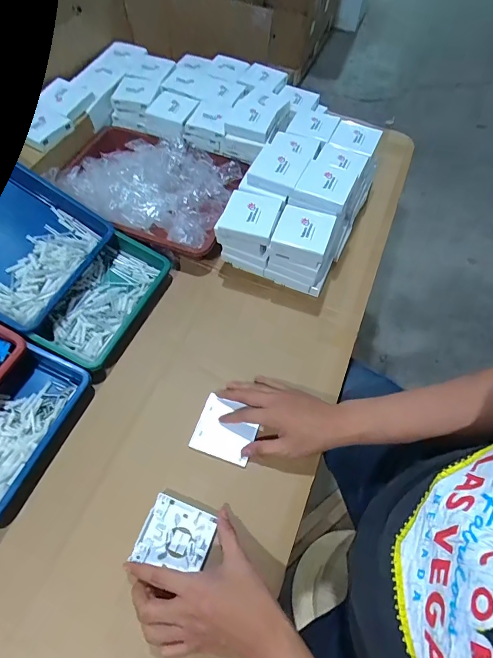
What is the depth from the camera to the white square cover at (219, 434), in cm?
54.7
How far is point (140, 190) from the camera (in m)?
0.699
